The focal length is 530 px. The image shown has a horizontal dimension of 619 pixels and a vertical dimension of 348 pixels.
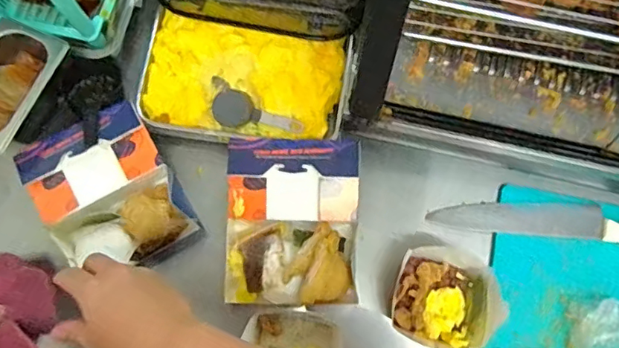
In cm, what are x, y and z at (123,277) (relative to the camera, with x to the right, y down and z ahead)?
(-17.0, 9.5, 48.8)

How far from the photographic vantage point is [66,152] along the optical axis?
28.53 inches

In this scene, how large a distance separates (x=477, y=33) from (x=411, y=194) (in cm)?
25.5

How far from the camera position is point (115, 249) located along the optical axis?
0.727 metres

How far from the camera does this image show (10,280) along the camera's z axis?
1.989ft

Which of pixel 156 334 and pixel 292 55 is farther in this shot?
pixel 292 55

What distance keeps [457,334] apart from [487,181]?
0.239 m

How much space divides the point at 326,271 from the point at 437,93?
272 mm

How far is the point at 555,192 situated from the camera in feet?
2.518

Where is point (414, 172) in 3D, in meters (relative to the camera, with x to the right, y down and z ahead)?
(0.159, -0.003, 0.805)

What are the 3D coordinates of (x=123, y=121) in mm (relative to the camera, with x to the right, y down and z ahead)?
(-257, -72, 736)

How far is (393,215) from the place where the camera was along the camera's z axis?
0.820m

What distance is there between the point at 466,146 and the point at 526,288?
0.711 ft

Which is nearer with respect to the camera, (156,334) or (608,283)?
(156,334)

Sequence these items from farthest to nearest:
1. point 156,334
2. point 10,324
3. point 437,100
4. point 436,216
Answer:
point 436,216 > point 437,100 > point 10,324 > point 156,334

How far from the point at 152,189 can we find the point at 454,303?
43.6 centimetres

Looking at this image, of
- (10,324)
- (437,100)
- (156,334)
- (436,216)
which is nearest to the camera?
(156,334)

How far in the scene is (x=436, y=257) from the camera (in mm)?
706

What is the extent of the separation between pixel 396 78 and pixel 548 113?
0.198m

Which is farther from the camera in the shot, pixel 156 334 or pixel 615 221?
pixel 615 221

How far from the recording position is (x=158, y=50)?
785 mm

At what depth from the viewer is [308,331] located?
2.272ft

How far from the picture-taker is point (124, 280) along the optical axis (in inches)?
19.15
